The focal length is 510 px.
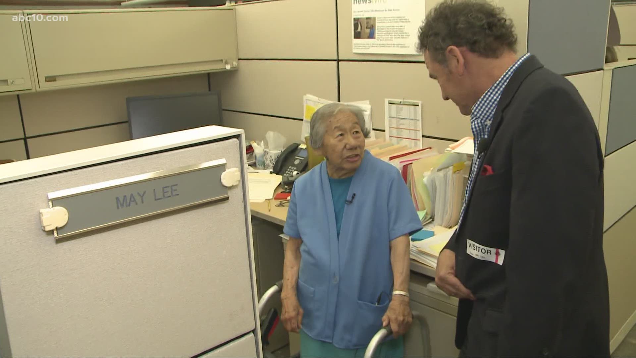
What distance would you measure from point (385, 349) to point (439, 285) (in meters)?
0.50

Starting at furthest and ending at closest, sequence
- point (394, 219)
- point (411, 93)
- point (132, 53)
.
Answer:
point (132, 53)
point (411, 93)
point (394, 219)

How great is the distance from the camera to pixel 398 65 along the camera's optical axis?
2.24m

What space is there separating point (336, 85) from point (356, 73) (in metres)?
0.16

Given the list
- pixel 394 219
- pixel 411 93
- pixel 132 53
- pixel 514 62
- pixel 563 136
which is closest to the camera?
pixel 563 136

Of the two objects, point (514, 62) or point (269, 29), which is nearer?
point (514, 62)

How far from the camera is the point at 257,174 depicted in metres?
2.73

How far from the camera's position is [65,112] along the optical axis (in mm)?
2756

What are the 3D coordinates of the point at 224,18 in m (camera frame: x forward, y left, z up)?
(3.00, 0.55, 0.94)

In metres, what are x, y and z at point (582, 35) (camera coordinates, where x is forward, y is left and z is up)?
(1.84, -0.95, 0.51)

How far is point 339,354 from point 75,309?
1.42 m

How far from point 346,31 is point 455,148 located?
2.94 feet

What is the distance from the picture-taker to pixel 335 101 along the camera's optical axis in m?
2.62

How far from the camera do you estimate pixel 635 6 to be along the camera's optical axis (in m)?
2.77

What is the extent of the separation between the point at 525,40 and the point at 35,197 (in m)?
1.61

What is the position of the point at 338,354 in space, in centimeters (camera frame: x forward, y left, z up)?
(174, -7, -59)

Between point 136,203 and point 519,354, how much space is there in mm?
946

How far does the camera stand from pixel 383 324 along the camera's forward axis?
5.26 ft

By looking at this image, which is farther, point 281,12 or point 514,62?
point 281,12

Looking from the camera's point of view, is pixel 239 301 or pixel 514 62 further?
pixel 514 62

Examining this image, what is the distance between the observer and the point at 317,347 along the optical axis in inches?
69.9

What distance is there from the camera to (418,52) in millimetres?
1368

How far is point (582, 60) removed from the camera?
1.84 metres
